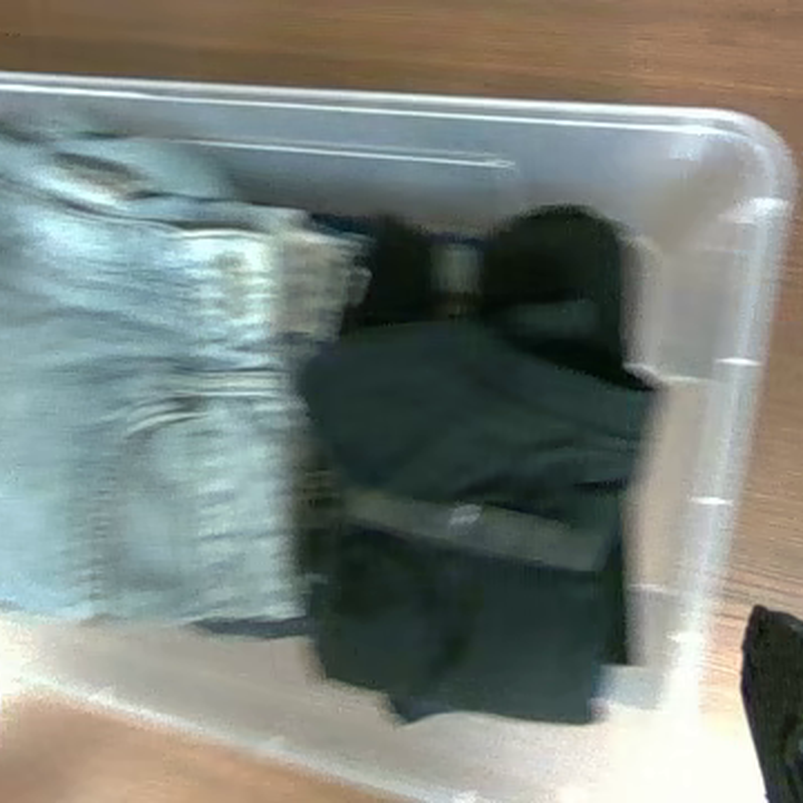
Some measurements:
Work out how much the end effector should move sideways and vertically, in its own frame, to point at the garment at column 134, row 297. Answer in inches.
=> left 4.0 in, down 1.3 in
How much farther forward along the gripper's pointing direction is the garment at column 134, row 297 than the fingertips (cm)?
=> 27.8 cm
